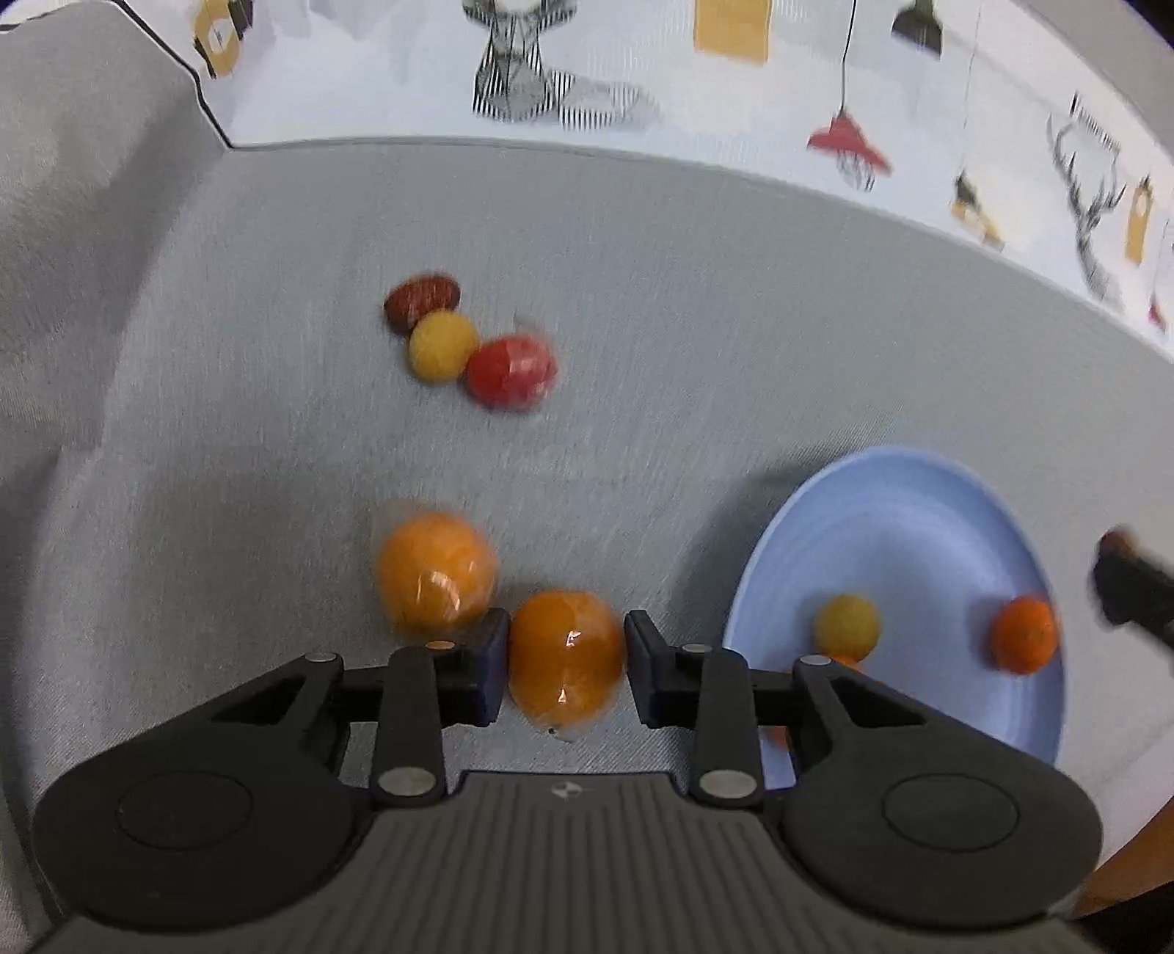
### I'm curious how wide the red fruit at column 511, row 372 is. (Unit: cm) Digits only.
3.4

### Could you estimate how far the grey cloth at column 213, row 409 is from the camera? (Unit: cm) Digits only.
19.0

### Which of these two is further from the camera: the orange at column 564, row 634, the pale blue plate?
pale blue plate

